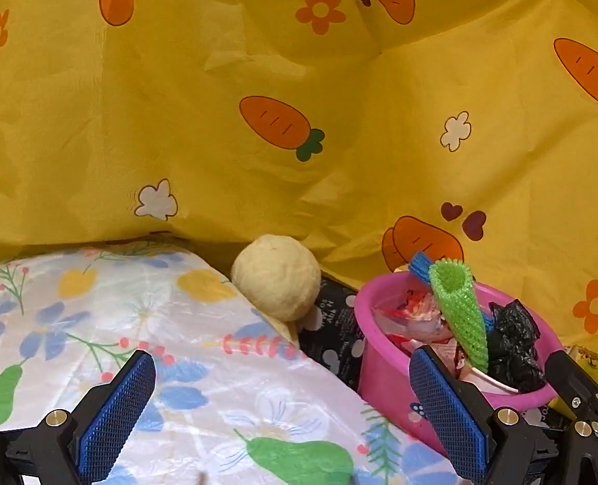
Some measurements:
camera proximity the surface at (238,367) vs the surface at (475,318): surface at (475,318)
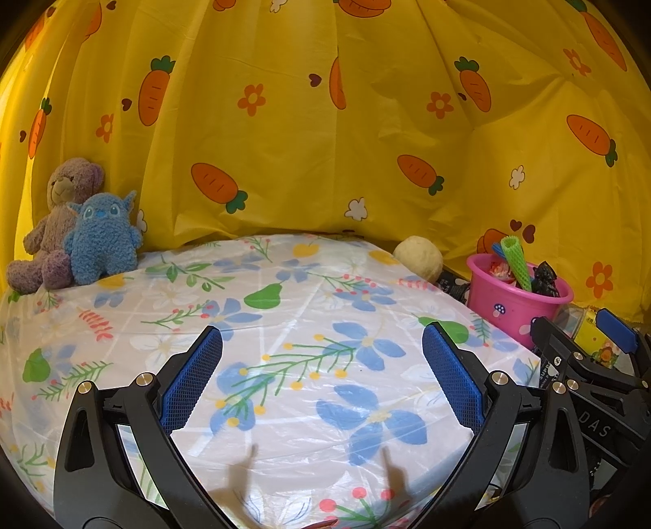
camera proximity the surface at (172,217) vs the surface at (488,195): surface at (172,217)
